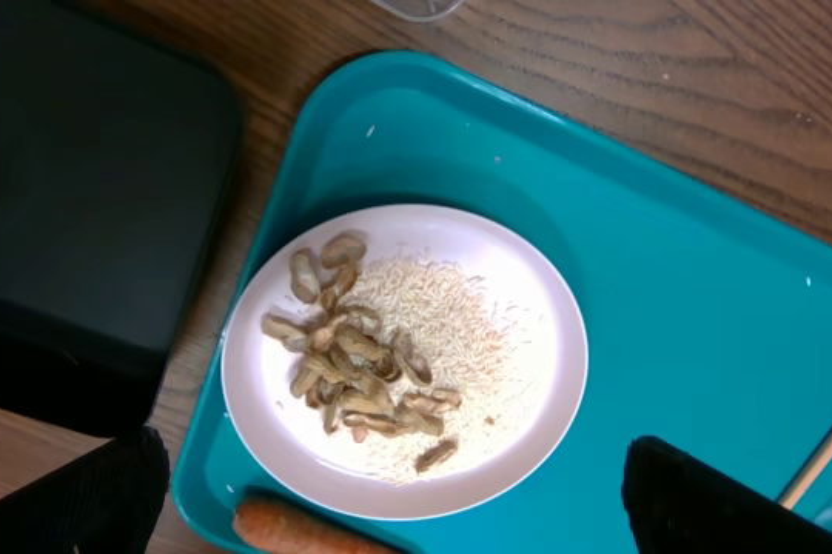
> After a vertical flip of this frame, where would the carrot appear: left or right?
left
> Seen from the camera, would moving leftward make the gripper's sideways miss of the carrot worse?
no
